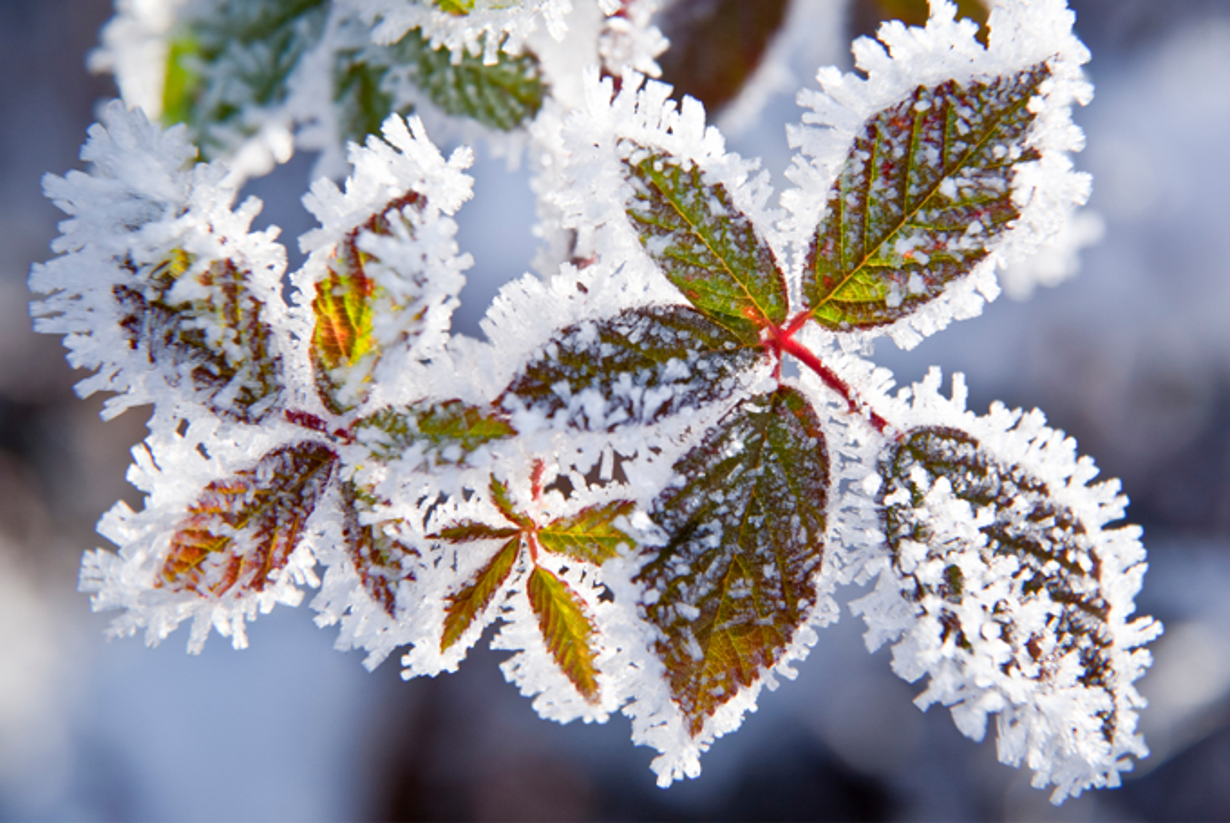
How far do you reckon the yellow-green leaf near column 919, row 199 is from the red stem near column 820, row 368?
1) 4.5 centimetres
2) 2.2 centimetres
2
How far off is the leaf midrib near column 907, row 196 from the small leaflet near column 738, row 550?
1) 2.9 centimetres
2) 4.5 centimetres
2
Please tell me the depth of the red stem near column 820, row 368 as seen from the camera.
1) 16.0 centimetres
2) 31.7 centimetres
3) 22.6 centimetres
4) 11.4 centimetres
4
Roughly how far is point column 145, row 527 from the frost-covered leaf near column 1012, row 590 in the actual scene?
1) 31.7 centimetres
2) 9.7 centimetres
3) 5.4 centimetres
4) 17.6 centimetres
2
